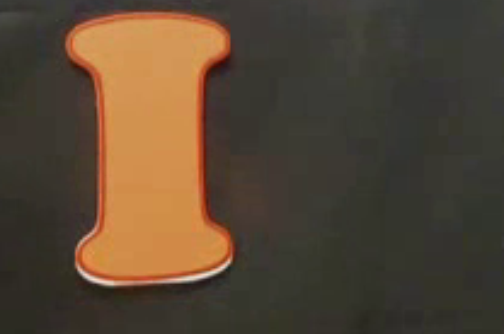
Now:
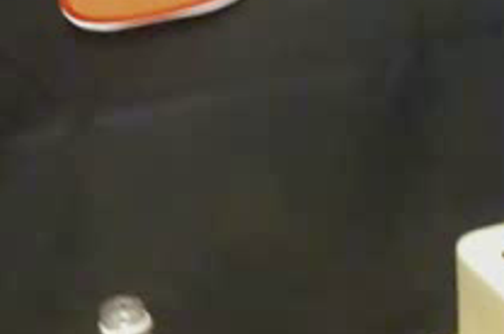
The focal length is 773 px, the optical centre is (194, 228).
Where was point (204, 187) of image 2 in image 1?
out of view
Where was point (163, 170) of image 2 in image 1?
out of view
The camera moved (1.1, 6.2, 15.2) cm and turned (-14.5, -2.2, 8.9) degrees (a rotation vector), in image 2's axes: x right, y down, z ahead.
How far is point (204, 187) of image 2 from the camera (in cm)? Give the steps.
In image 1: out of view, so can't triangulate
Depth by eye ≈ 67.7 cm
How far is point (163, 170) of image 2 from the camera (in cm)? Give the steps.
In image 1: out of view, so can't triangulate
Depth by eye ≈ 66.7 cm
